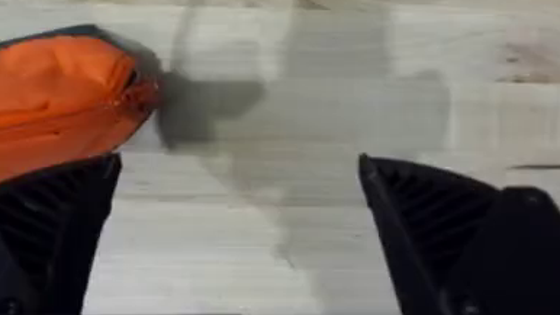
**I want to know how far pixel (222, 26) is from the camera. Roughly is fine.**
The depth is 34 cm.

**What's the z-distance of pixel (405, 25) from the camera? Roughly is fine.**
Looks like 35 cm.

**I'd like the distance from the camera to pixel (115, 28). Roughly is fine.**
Close to 34 cm.

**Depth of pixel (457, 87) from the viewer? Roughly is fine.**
Its depth is about 37 cm.

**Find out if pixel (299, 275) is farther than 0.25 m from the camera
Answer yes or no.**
Yes

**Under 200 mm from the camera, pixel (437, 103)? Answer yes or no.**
No

